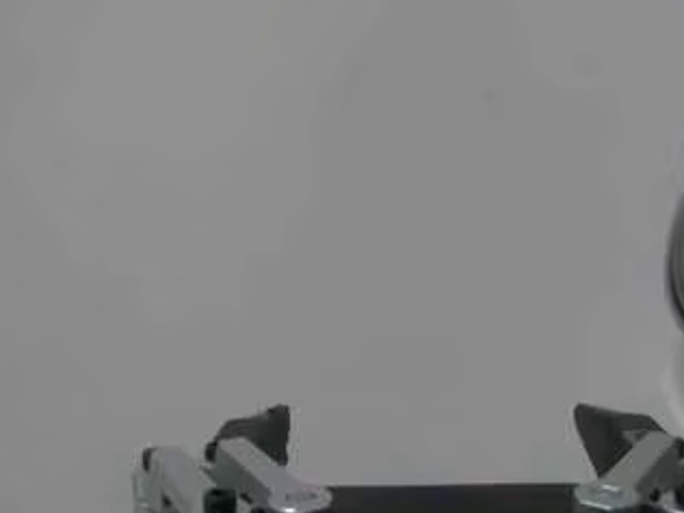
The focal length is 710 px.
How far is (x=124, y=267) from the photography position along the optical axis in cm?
63.3

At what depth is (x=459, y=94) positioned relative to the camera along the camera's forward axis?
0.570 meters

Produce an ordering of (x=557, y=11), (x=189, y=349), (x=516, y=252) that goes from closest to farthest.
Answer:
(x=557, y=11), (x=516, y=252), (x=189, y=349)

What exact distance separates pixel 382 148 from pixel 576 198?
166 millimetres

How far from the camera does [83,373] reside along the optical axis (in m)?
0.655

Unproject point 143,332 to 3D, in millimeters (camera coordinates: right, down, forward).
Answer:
(-173, 66, 641)

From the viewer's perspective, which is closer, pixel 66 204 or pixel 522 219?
pixel 522 219

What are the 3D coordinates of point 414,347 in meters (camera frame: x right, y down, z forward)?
(0.064, 0.079, 0.615)

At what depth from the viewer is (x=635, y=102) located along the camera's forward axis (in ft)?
1.822

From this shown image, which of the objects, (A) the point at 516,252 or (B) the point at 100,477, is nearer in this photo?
(A) the point at 516,252

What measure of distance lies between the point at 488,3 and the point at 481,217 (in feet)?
0.562

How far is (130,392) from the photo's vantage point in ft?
2.142

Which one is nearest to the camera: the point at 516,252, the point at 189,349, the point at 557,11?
the point at 557,11

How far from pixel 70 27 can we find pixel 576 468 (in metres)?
0.578

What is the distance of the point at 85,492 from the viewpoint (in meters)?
0.677

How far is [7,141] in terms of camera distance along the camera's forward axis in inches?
24.86

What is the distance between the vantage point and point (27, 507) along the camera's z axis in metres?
0.687

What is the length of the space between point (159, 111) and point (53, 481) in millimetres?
356

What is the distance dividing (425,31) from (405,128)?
79mm

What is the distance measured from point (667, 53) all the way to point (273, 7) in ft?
1.044

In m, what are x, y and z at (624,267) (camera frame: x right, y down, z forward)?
(0.238, 0.009, 0.582)

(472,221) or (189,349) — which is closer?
(472,221)

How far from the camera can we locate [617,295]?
58.7 centimetres
